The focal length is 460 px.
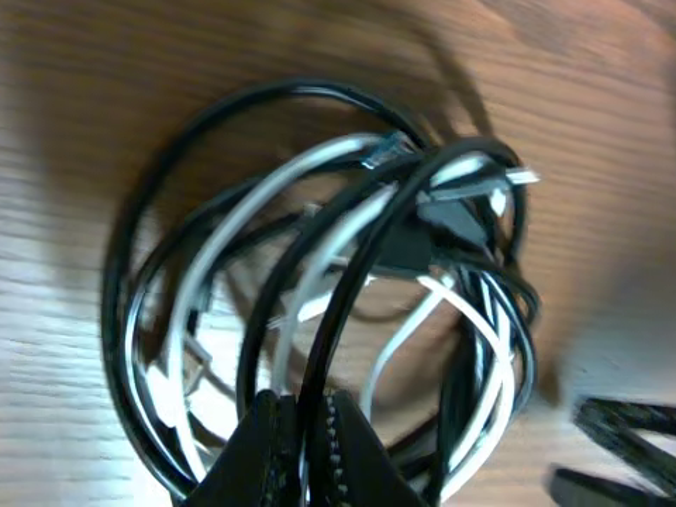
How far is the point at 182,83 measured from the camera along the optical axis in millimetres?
105

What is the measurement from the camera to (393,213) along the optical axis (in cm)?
10.8

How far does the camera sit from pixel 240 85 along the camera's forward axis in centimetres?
11.0

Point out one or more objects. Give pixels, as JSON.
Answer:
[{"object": "white cord", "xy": [247, 210]}]

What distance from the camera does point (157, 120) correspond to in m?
0.11

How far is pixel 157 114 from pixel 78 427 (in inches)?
3.52

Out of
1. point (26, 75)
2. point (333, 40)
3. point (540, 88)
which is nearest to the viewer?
point (26, 75)

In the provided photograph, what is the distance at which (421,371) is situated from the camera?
0.531ft

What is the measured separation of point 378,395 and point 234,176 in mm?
90

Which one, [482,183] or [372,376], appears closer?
[482,183]

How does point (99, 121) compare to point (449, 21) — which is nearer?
point (99, 121)

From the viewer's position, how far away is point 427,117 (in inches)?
5.21

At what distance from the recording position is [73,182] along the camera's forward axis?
10.3 cm

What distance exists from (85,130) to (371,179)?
0.224ft

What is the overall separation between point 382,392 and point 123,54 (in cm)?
12.7

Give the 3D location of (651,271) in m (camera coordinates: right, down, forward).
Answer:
(0.127, 0.007, 0.194)

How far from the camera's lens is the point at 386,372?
15.6 centimetres

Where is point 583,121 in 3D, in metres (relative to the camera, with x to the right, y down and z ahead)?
(0.080, -0.043, 0.155)
